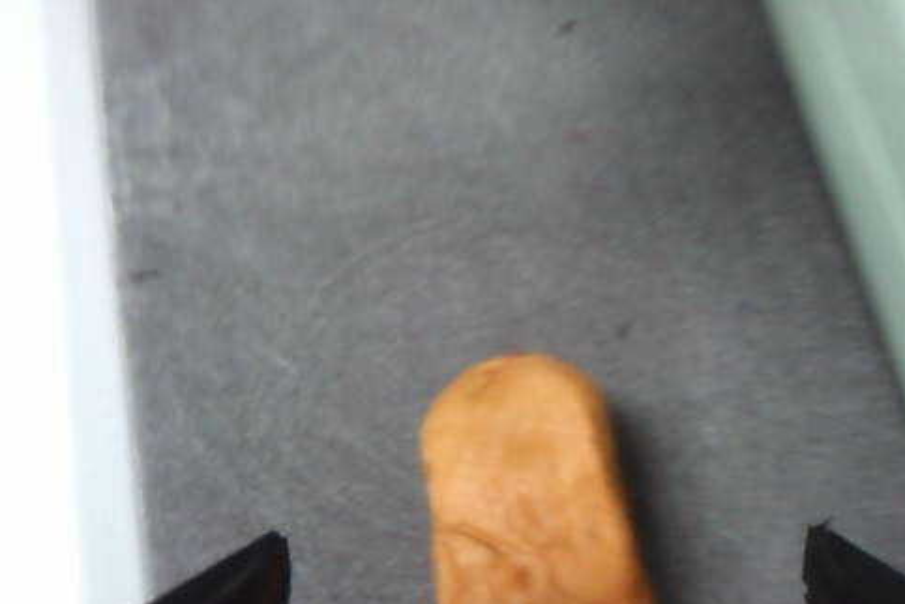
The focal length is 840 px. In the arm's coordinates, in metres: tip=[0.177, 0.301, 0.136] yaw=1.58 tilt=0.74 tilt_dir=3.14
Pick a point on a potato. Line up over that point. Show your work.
Potato: at (542, 588)
Where the gripper would land: (543, 602)
Gap right in the picture ≈ -0.001 m
Gap up in the picture ≈ 0.004 m
Picture right, in the arm's axes = (cos(yaw), sin(yaw)) = (cos(1.58), sin(1.58)) = (-0.009, 1.000)
Picture up, in the arm's axes = (-sin(yaw), cos(yaw)) = (-1.000, -0.009)
Move = gap right * picture right + gap up * picture up = -0.001 * (-0.009, 1.000) + 0.004 * (-1.000, -0.009) = (-0.004, -0.001) m
Goal = tip + move = (0.177, 0.301) + (-0.004, -0.001) = (0.173, 0.300) m
Length of the move = sqrt((-0.004)^2 + (-0.001)^2) = 0.004 m
Lined up before moving (within 0.02 m)? 0.004 < 0.02, so yes
